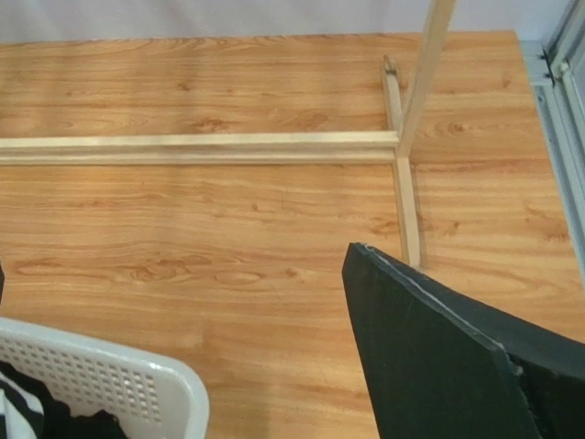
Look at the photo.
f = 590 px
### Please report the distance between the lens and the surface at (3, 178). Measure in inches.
25.5in

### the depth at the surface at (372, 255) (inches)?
5.4in

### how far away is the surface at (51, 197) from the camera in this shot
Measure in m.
0.636m

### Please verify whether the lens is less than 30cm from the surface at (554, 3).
no

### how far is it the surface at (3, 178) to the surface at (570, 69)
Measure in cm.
68.6cm

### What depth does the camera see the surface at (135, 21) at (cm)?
74.1cm

